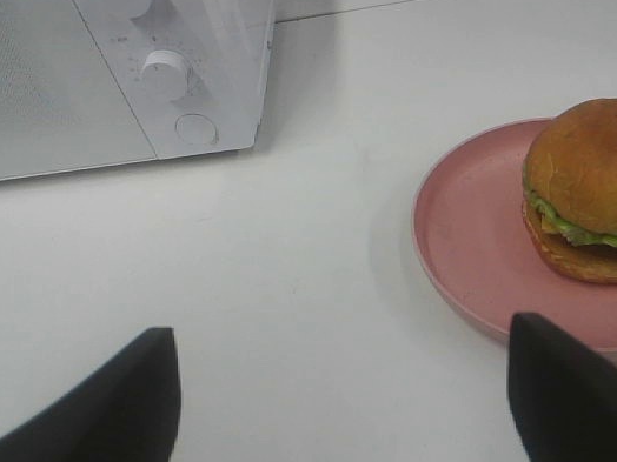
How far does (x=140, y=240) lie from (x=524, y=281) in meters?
0.314

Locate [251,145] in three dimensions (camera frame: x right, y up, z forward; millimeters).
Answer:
(-52, 78, 535)

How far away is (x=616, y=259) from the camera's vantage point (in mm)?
374

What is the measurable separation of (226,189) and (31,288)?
178 millimetres

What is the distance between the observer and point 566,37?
1.887ft

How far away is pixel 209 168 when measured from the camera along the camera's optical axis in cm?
55.6

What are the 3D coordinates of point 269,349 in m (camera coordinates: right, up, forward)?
(-0.027, -0.083, 0.417)

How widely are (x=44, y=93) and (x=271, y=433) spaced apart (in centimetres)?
33.4

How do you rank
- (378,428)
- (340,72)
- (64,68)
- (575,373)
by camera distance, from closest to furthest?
1. (575,373)
2. (378,428)
3. (64,68)
4. (340,72)

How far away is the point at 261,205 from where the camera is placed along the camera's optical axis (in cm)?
51.1

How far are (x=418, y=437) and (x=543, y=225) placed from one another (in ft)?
0.511

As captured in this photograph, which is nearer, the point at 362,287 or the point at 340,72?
the point at 362,287

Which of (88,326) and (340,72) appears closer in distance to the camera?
(88,326)

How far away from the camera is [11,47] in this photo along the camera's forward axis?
0.467 m

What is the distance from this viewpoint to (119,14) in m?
0.423

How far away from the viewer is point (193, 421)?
0.397 m

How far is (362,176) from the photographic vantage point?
20.00 inches

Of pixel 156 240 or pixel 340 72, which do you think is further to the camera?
pixel 340 72

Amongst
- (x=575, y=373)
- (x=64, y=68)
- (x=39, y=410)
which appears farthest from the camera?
(x=64, y=68)

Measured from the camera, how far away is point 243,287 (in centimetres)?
45.8

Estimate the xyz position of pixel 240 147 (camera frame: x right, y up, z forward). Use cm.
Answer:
(-6.2, 7.6, 53.7)

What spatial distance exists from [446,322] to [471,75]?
28.0cm

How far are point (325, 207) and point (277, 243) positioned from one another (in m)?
0.052
